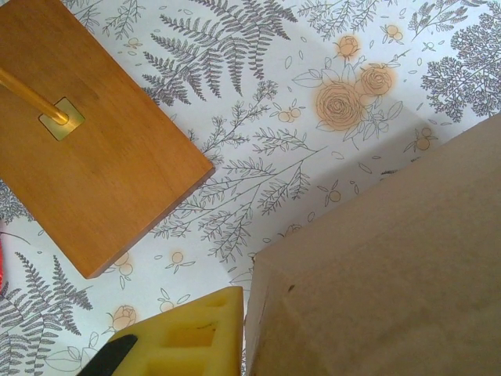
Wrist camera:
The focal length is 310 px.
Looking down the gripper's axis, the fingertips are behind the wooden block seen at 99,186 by 0.130 m.
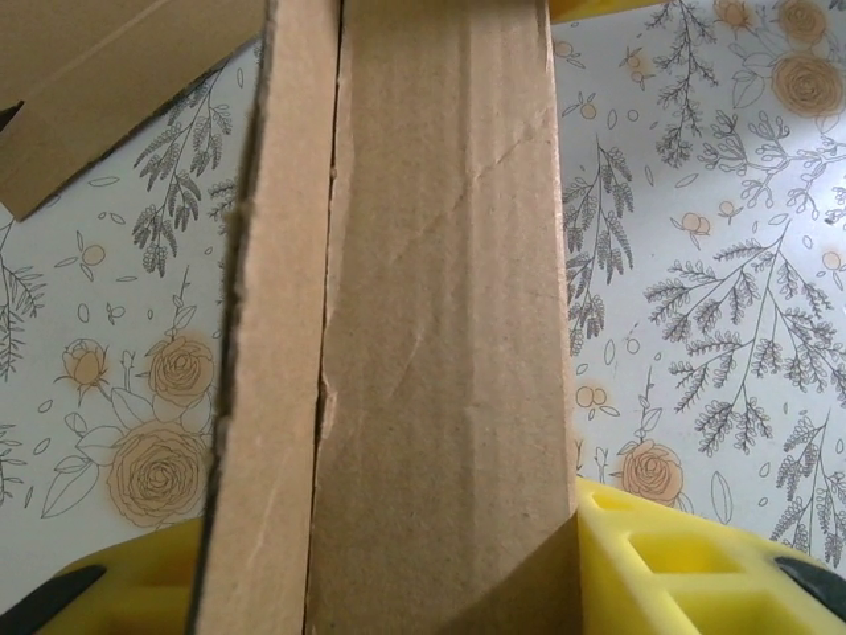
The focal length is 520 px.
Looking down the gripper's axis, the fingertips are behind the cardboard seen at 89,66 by 0.185 m.
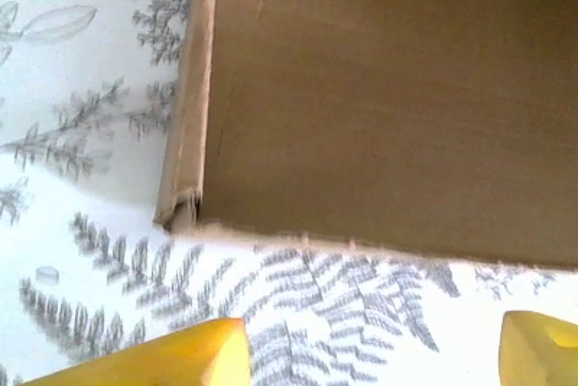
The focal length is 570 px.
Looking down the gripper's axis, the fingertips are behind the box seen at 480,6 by 0.160 m.
